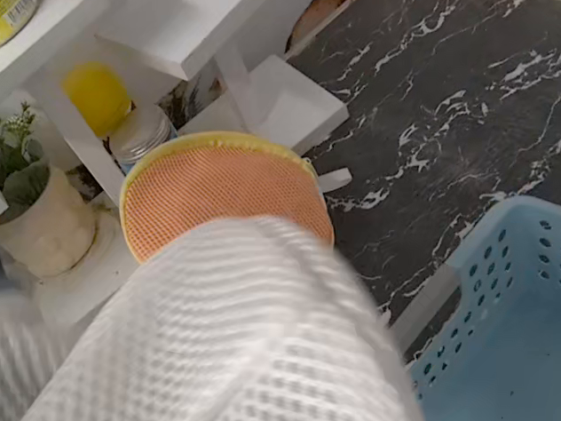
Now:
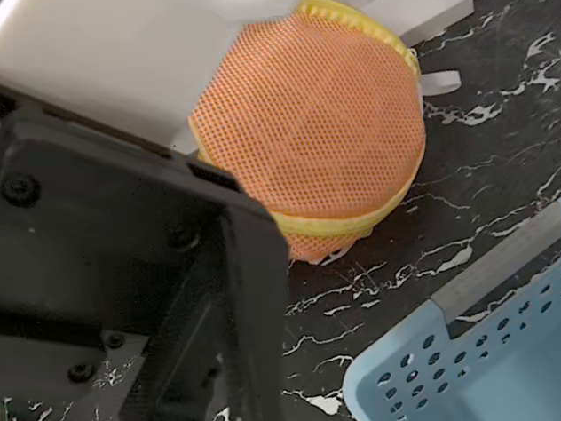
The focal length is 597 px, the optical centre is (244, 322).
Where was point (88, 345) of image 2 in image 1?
moved
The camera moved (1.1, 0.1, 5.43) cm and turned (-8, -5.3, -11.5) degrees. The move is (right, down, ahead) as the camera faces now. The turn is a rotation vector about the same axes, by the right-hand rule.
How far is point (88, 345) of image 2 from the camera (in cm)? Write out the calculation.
Match in image 1: it moved, so can't triangulate
Depth ≈ 15.0 cm
